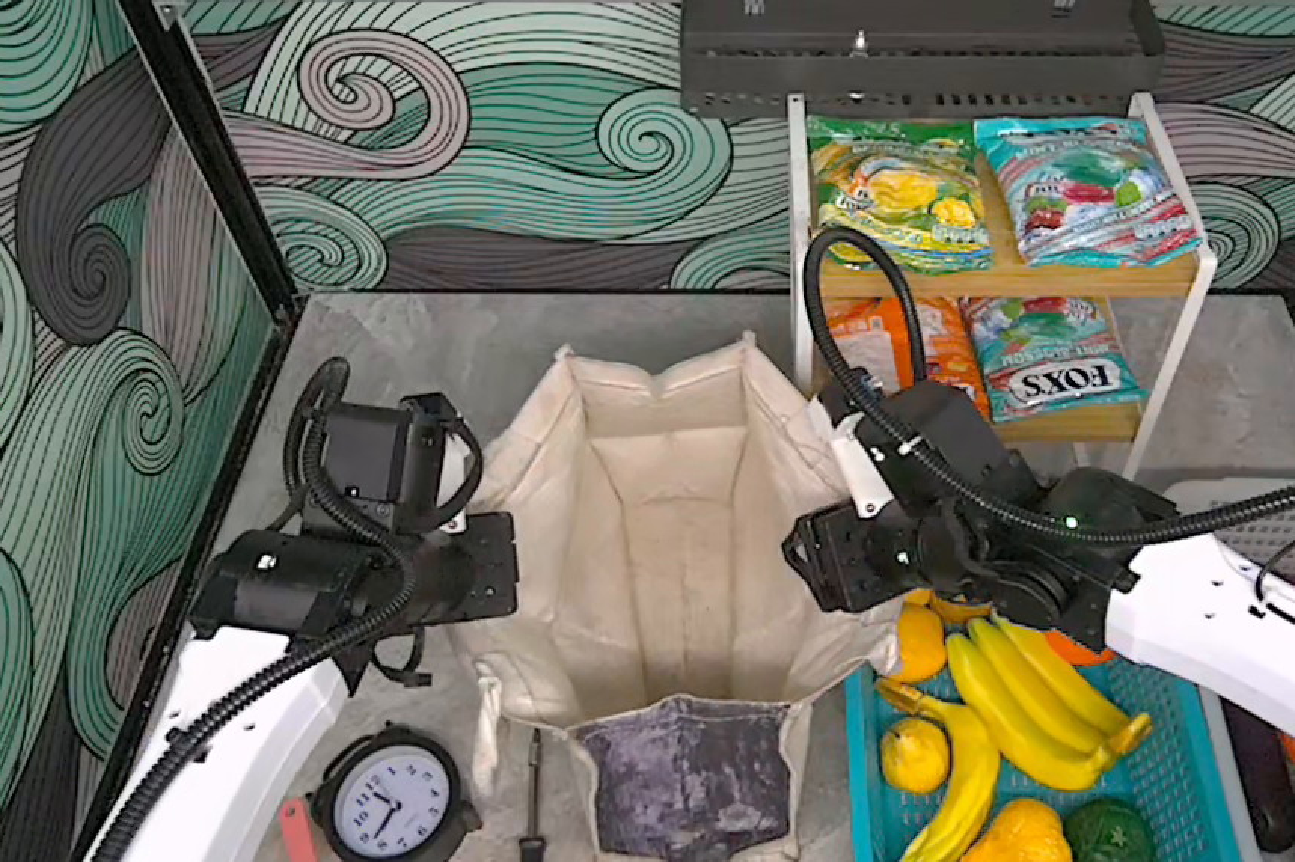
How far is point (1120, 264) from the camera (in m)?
0.778
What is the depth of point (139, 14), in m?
0.972
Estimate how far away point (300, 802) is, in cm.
86.2
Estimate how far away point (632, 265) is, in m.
1.242
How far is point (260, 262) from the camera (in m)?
1.208
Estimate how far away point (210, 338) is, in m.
1.132
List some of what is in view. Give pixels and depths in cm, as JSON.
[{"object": "single yellow banana", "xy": [973, 770], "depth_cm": 83.2}, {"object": "green avocado", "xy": [1108, 841], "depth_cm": 80.2}, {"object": "yellow lemon front", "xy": [915, 755], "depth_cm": 84.7}, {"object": "yellow pear", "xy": [1027, 855], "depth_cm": 79.2}, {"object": "green Fox's candy bag", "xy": [1042, 356], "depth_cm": 92.7}, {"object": "green-red candy bag", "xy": [1077, 190], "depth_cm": 78.9}]
